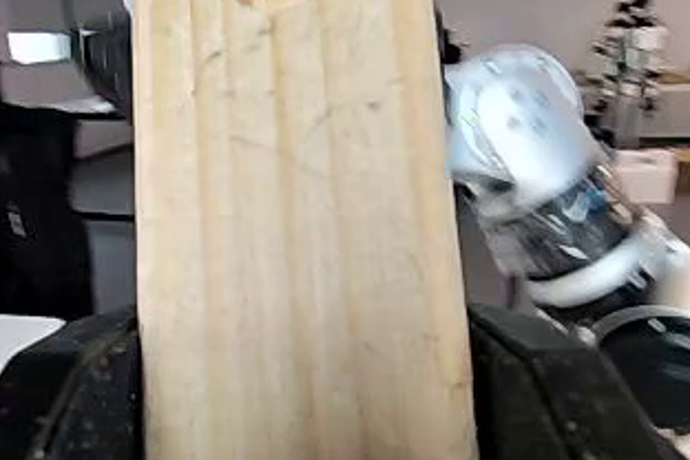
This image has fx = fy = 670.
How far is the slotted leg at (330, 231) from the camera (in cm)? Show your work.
Real span ≈ 3.8 cm
Opposite edges: (138, 236), (455, 229)
Apparent span = √((455 − 138)² + (236 − 229)²) = 317 px
Depth = focal length × real span / apparent span = 670 × 3.8 / 317 = 8.0 cm
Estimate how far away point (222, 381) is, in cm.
7.8
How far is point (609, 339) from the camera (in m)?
0.278
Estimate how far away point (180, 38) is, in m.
0.084
